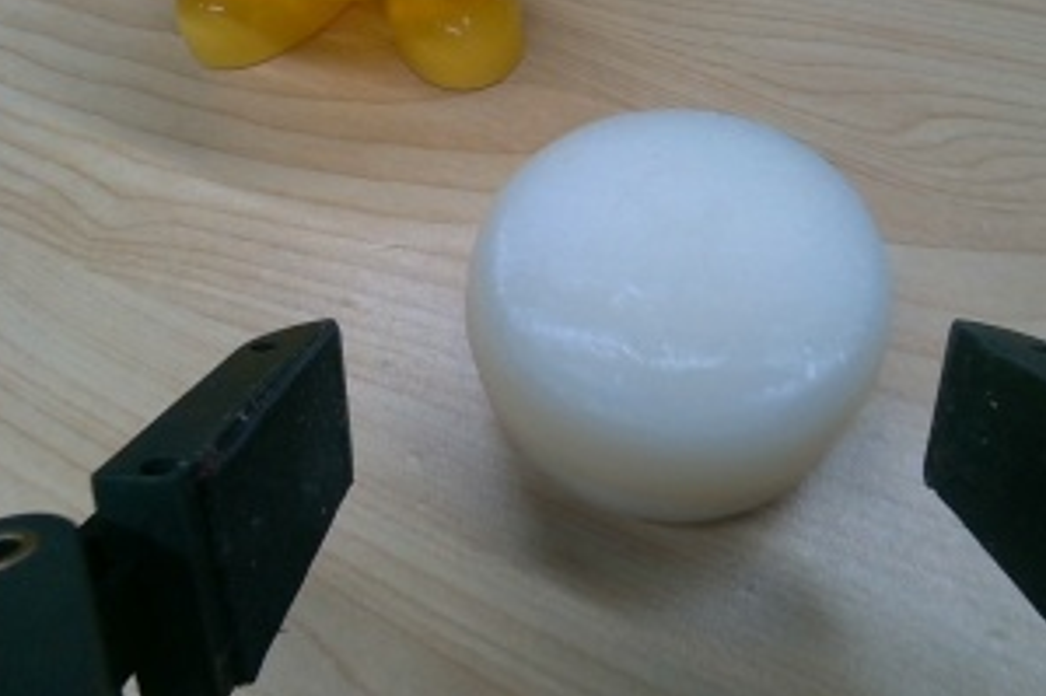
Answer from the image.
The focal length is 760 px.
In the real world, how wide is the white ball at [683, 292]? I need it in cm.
6.1 cm
